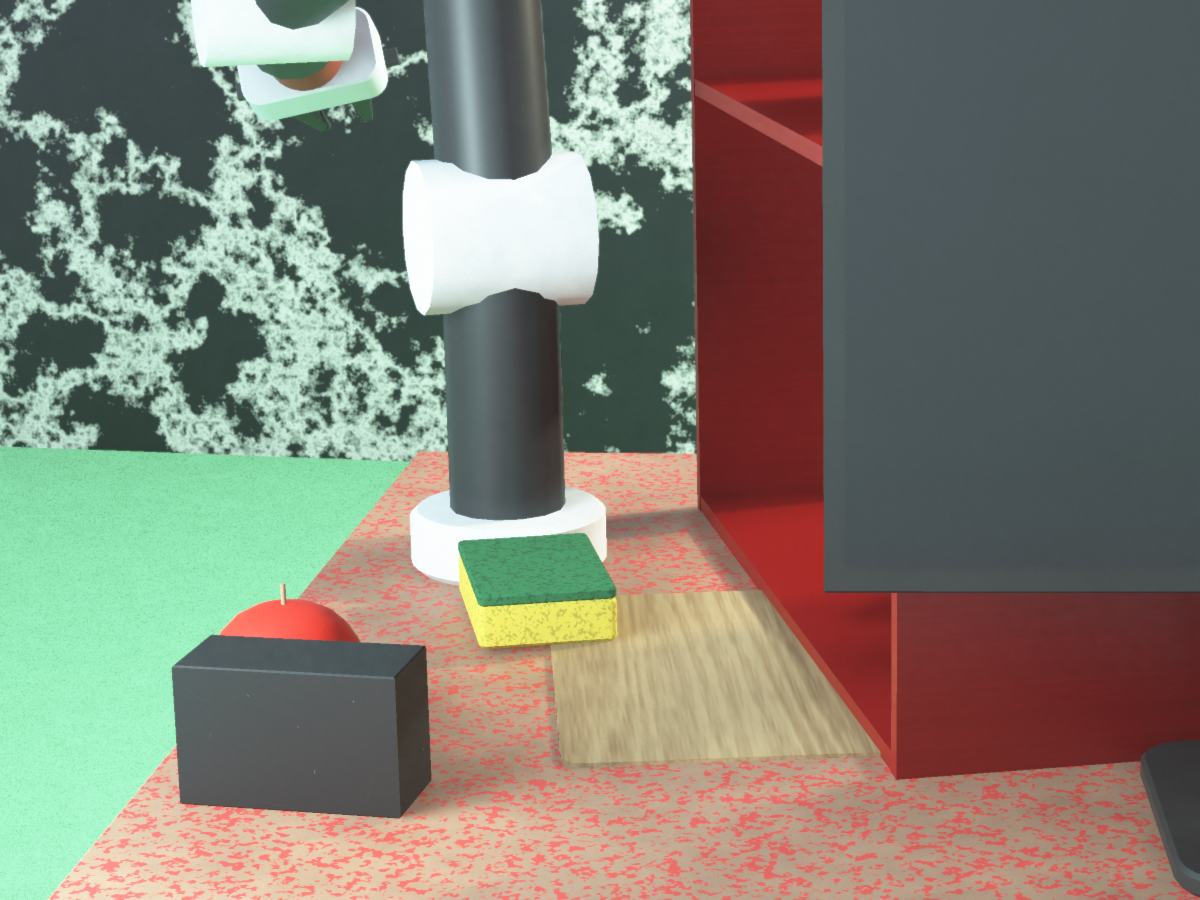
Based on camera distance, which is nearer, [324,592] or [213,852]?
[213,852]

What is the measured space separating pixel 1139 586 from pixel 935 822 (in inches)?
5.47

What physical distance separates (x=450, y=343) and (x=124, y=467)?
10.939 feet

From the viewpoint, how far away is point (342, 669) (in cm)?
118.5

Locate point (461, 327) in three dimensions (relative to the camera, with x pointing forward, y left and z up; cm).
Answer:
(152.5, 7.9, 7.0)

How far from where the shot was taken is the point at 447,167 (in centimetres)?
150.7

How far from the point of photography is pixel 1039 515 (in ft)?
3.69

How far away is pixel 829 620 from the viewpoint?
4.678 feet

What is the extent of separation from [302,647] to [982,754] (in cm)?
31.4

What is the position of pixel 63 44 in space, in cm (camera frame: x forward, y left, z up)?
(474.3, 95.1, 71.9)

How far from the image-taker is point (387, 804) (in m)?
1.19

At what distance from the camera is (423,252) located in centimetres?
151.3

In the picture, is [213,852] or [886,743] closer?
[213,852]

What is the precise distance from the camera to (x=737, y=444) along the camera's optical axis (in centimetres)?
168.2

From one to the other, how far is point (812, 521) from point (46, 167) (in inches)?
134.74

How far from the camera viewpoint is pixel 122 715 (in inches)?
136.61

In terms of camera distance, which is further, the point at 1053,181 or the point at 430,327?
the point at 430,327
